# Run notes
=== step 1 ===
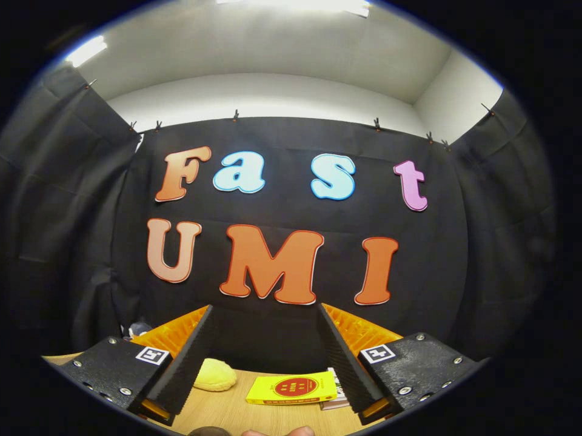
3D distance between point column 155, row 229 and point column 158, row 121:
1.117 meters
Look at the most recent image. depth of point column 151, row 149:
0.979 meters
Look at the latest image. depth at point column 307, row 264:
0.721 meters
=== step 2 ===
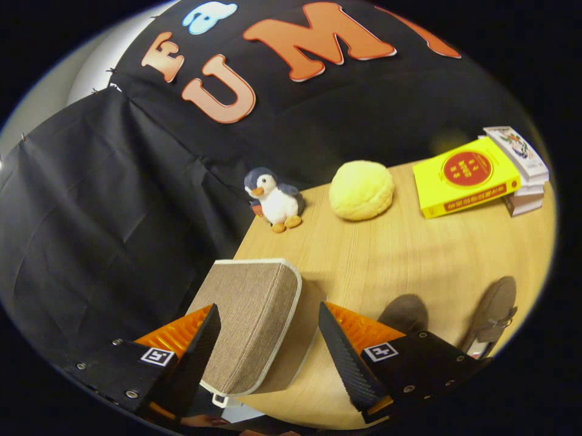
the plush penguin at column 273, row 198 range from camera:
0.595 meters
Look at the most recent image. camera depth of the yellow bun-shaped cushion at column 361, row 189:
0.428 meters
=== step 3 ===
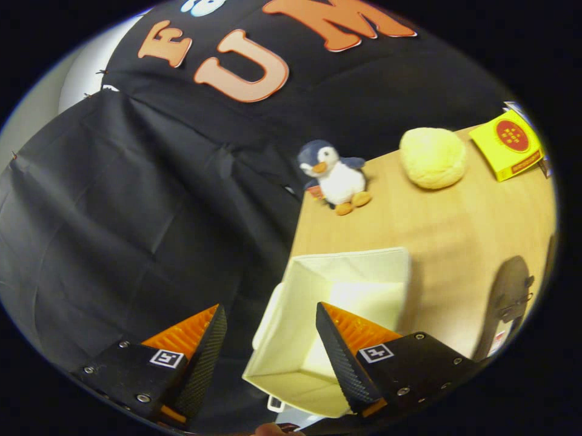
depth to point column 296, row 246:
0.630 meters
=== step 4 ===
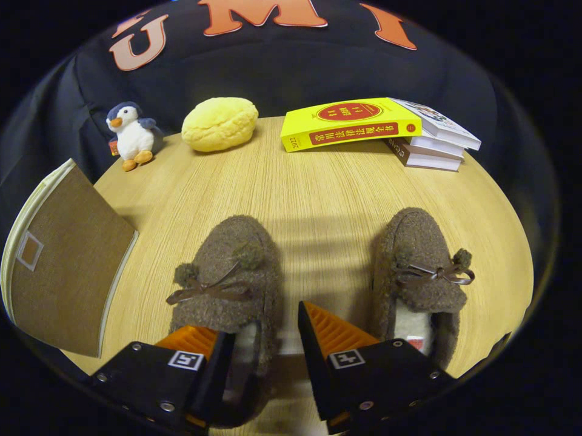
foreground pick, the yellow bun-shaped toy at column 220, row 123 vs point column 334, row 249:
point column 334, row 249
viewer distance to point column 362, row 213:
0.254 meters
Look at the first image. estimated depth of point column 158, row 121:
1.166 meters
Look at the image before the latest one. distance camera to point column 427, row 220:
0.365 meters
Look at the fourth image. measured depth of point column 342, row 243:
0.227 meters
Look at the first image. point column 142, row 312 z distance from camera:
0.696 meters
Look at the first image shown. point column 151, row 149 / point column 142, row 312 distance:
1.125 meters
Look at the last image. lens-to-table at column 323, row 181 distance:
0.302 meters
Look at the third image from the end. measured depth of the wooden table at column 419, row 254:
0.337 meters
